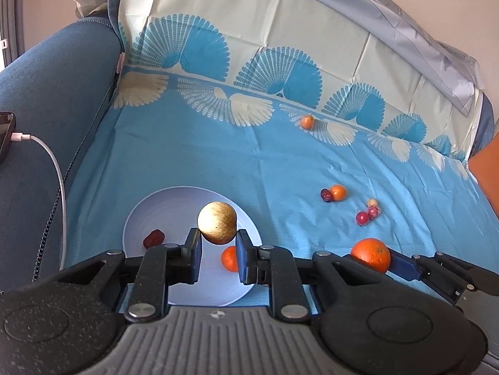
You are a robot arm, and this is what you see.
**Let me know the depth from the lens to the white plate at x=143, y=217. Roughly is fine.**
approx. 36 cm

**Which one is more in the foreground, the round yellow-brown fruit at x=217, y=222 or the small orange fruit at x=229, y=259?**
the round yellow-brown fruit

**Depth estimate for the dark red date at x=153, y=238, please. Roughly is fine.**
approx. 34 cm

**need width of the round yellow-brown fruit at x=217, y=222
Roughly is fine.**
approx. 2 cm

